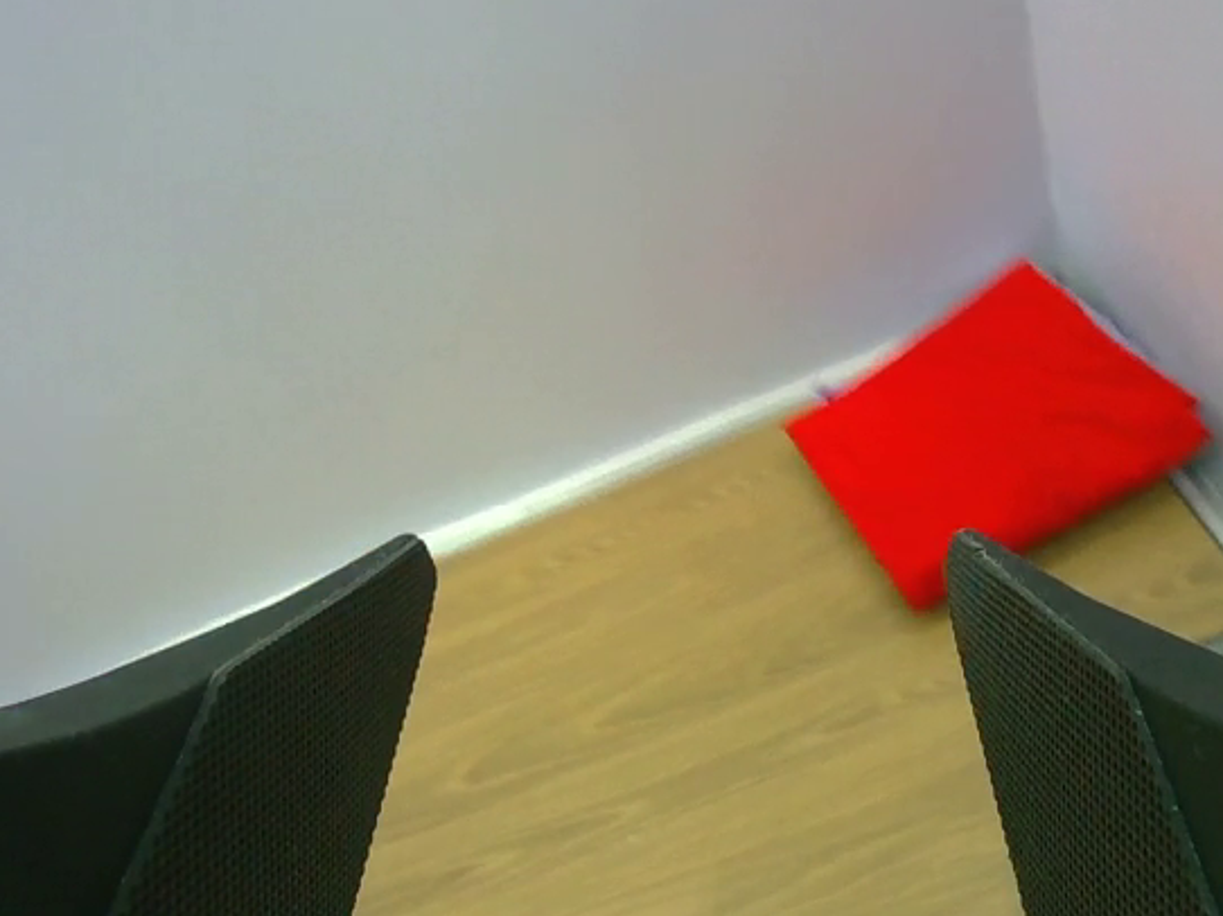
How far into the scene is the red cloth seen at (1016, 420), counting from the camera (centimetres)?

61.6cm, roughly.

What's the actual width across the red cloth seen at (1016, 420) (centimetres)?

Best guess: 22.4cm.

